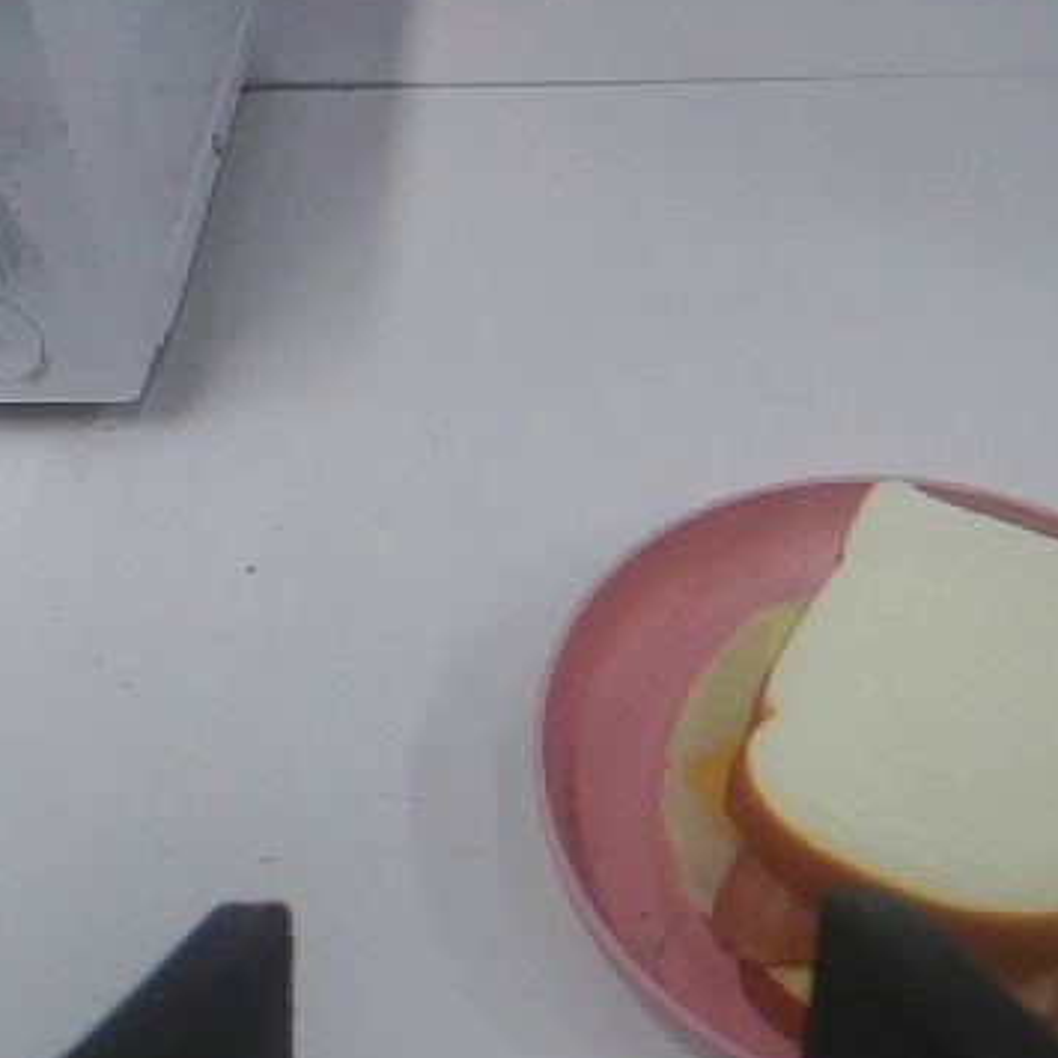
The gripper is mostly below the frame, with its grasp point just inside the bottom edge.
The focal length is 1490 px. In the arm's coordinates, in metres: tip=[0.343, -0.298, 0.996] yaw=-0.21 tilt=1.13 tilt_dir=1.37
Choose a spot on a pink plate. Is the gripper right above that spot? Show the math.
Pink plate: pixel (588, 734)
Going straight down, the gripper lands: below the image
Offset right in the image ≈ 0.013 m
Offset up in the image ≈ 0.216 m
Image right, in the arm's axes = (cos(yaw), sin(yaw)) = (cos(-0.21), sin(-0.21)) = (0.978, -0.208)
Image up, in the arm's axes = (-sin(yaw), cos(yaw)) = (0.208, 0.978)
Move = offset right · image right + offset up · image up = 0.013 · (0.978, -0.208) + 0.216 · (0.208, 0.978) = (0.058, 0.209) m
New position = tip + move = (0.343, -0.298) + (0.058, 0.209) = (0.401, -0.089) m
Distance to move = √(0.058² + 0.209²) = 0.217 m
Lined up (within 0.02 m)? 0.217 ≥ 0.02, so no
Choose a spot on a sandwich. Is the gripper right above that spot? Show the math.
Sandwich: pixel (979, 701)
Going straight down, the gripper lands: below the image
Offset right in the image ≈ 0.111 m
Offset up in the image ≈ 0.185 m
Image right, in the arm's axes = (cos(yaw), sin(yaw)) = (cos(-0.21), sin(-0.21)) = (0.978, -0.208)
Image up, in the arm's axes = (-sin(yaw), cos(yaw)) = (0.208, 0.978)
Move = offset right · image right + offset up · image up = 0.111 · (0.978, -0.208) + 0.185 · (0.208, 0.978) = (0.147, 0.158) m
New position = tip + move = (0.343, -0.298) + (0.147, 0.158) = (0.490, -0.140) m
Distance to move = √(0.147² + 0.158²) = 0.216 m
Lined up (within 0.02 m)? 0.216 ≥ 0.02, so no
